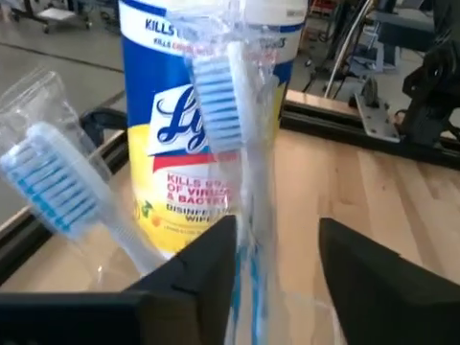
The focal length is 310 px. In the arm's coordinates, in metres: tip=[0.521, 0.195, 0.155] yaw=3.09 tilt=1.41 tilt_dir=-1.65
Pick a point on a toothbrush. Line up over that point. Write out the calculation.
Toothbrush: pixel (224, 80)
Going straight down, the gripper lands at: (270, 263)
Gap right in the picture ≈ -0.025 m
Gap up in the picture ≈ 0.029 m
Picture right, in the arm's axes = (cos(yaw), sin(yaw)) = (cos(3.09), sin(3.09)) = (-0.999, 0.052)
Picture up, in the arm's axes = (-sin(yaw), cos(yaw)) = (-0.052, -0.999)
Move = gap right × picture right + gap up × picture up = -0.025 × (-0.999, 0.052) + 0.029 × (-0.052, -0.999) = (0.023, -0.030) m
Goal = tip + move = (0.521, 0.195) + (0.023, -0.030) = (0.544, 0.165) m
Distance to move = √(0.023² + (-0.030)²) = 0.038 m
Lined up before moving (within 0.02 m)? 0.038 ≥ 0.02, so no
